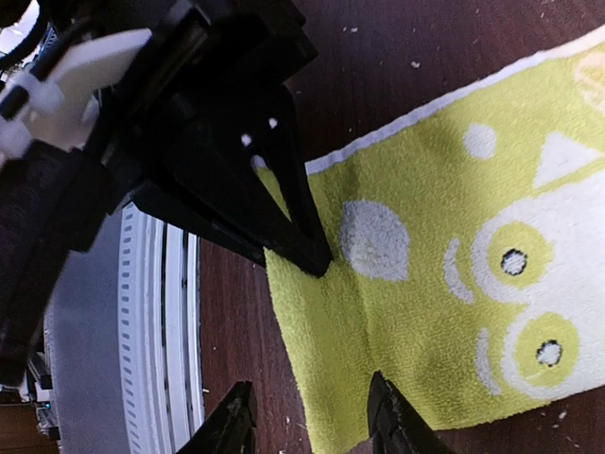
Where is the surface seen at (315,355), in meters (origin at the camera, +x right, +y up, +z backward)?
(0.003, -0.048, -0.113)

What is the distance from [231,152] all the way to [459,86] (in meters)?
0.11

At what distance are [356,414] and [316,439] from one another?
0.83 inches

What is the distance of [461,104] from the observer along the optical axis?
118 mm

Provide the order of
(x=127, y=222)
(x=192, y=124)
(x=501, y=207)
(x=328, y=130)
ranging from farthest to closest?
(x=127, y=222), (x=328, y=130), (x=501, y=207), (x=192, y=124)

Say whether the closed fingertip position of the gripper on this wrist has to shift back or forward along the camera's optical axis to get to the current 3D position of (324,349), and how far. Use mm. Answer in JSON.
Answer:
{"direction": "forward", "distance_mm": 25}

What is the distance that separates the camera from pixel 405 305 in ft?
0.39

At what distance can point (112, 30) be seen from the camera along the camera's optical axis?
0.258ft

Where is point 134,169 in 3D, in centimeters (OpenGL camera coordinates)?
(-5.8, 1.9, -9.6)

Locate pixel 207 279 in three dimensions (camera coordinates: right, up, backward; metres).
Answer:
(-0.065, -0.035, -0.199)

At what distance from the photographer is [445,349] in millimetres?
107

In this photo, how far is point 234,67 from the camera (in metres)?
0.09

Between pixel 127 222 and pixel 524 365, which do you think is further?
pixel 127 222

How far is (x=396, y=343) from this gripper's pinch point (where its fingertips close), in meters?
0.04

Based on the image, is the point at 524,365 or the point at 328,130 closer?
the point at 524,365

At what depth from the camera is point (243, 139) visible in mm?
98

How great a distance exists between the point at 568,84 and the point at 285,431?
0.21 metres

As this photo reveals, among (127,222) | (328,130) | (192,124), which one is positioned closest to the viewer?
(192,124)

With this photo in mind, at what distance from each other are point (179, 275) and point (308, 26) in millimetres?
195

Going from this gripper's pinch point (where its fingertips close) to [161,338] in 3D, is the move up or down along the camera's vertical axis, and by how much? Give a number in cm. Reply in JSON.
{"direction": "down", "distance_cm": 3.2}

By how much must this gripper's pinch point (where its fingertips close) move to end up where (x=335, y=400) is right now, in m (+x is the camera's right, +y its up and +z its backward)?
(0.009, -0.012, -0.018)

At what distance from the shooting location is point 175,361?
0.21 metres

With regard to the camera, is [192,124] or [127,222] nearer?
[192,124]

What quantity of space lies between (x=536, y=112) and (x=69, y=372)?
0.59m

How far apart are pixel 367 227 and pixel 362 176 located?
23 millimetres

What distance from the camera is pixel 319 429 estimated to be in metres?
0.10

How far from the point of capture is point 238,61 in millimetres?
88
